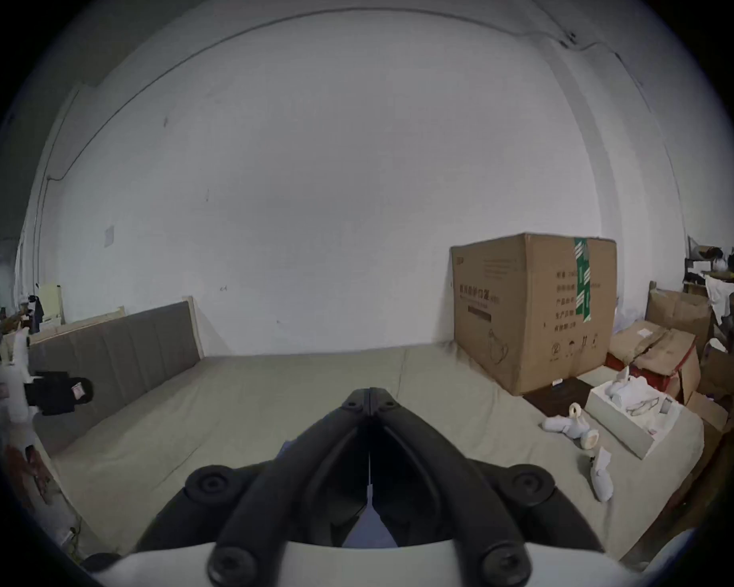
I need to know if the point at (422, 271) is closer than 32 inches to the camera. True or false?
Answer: false
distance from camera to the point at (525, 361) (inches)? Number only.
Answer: 22.0
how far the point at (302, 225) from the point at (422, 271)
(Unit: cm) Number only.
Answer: 65.4
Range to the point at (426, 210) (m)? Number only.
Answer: 1.085
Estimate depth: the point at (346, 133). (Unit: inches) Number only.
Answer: 40.2
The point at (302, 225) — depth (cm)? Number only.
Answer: 109.4
